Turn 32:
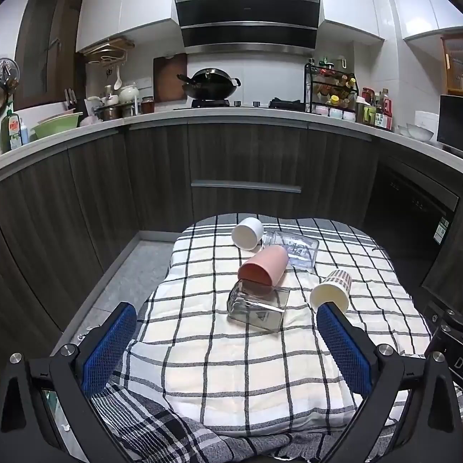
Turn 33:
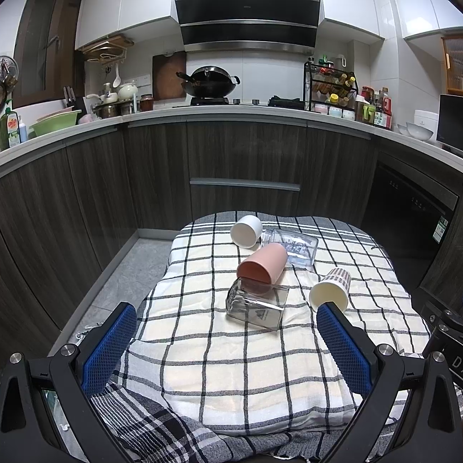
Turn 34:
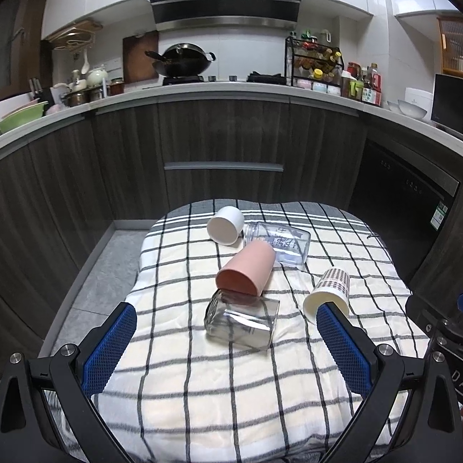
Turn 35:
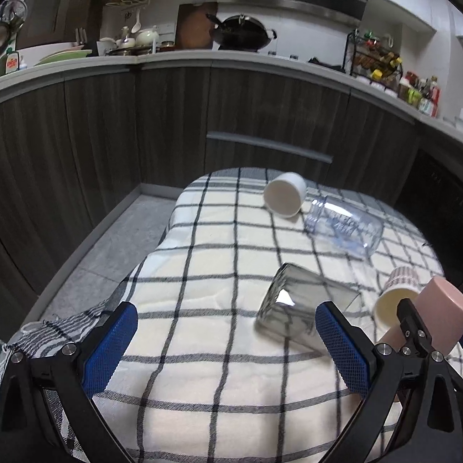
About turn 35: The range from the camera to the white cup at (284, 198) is 35.0 centimetres.
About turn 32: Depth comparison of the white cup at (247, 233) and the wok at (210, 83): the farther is the wok.
